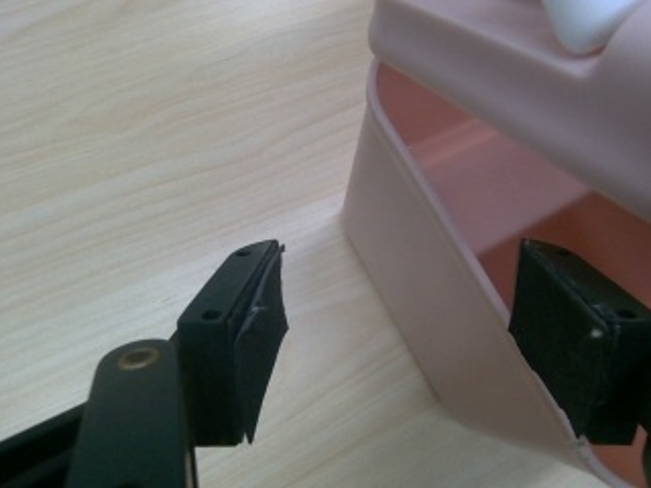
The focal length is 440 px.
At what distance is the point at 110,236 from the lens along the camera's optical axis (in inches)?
9.64

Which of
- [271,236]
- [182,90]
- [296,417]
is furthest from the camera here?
[182,90]

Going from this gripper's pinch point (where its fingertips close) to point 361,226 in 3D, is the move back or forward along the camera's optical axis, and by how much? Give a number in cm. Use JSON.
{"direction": "forward", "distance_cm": 10.3}

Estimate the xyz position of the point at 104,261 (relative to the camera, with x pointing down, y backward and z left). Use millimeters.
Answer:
(9, -241, 116)

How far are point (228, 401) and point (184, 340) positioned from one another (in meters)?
0.01

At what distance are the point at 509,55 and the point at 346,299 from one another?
166 mm

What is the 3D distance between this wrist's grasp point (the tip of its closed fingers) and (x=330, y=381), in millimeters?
137

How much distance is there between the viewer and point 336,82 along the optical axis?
0.934ft

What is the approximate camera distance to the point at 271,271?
9.1cm

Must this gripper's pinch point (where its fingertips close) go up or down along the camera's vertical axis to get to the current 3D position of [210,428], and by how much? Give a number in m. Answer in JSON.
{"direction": "down", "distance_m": 0.023}

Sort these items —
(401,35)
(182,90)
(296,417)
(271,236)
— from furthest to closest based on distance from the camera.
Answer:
1. (182,90)
2. (271,236)
3. (296,417)
4. (401,35)

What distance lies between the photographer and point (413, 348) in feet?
0.75

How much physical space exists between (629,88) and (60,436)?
11.2cm

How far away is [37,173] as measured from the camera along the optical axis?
0.825ft

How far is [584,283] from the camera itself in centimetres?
7.7

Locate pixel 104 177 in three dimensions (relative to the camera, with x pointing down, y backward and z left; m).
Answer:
(-0.037, -0.254, 0.122)

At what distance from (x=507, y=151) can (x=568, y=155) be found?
195 mm

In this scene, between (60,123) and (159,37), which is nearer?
(60,123)

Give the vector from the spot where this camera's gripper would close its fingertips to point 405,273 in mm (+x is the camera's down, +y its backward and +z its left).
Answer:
(5, -75, -17)

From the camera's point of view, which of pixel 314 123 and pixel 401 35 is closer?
pixel 401 35

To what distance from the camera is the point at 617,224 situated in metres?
0.27

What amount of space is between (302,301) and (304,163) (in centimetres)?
8.3

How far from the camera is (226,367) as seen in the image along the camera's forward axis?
0.07 metres

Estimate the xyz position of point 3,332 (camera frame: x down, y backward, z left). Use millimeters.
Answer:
(44, -227, 158)

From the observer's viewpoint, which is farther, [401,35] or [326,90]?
[326,90]

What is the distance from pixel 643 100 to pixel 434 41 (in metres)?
0.06

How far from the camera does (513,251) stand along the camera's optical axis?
0.843 ft
